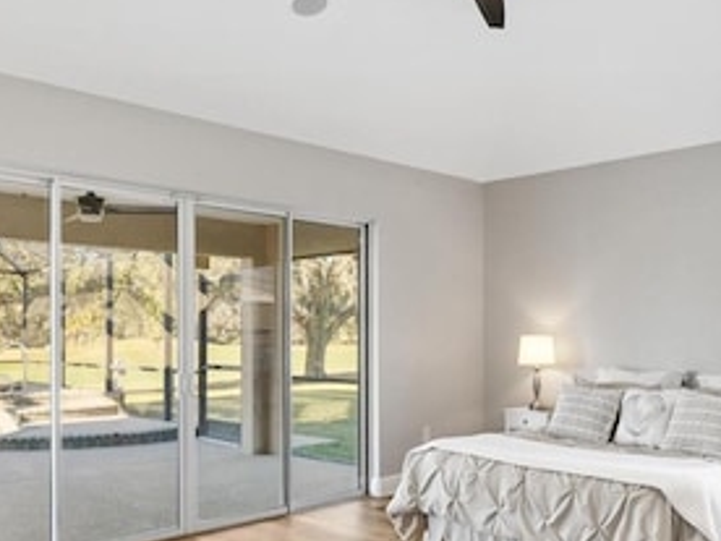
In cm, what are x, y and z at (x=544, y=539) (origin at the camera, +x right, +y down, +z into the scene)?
(93, 136, 372)

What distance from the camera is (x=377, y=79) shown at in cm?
505

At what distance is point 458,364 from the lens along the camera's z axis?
6581mm

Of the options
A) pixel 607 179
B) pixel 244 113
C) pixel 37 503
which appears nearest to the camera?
pixel 37 503

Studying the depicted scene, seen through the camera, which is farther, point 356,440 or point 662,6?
point 356,440

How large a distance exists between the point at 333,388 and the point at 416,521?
1428 mm

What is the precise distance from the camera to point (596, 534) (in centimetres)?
351

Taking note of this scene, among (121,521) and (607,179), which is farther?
(607,179)

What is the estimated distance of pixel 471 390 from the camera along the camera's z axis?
21.9 ft

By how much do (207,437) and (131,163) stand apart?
178cm

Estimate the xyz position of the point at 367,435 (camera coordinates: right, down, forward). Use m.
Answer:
(0.05, 1.31, 5.92)

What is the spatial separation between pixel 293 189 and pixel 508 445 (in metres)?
2.33

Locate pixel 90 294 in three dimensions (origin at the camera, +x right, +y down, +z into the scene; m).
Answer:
(-1.58, 0.15, 4.51)

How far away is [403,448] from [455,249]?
1.77 meters

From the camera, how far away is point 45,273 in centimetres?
433

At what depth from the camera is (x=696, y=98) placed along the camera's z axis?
5088 mm

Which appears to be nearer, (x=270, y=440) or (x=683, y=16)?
(x=683, y=16)

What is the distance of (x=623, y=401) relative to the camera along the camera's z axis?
497cm

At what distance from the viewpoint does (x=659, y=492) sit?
11.1 feet

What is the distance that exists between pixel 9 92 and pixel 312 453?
10.2 feet

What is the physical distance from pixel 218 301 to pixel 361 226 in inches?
56.2

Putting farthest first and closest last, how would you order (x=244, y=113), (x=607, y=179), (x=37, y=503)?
1. (x=607, y=179)
2. (x=244, y=113)
3. (x=37, y=503)

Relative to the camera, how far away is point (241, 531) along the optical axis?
189 inches
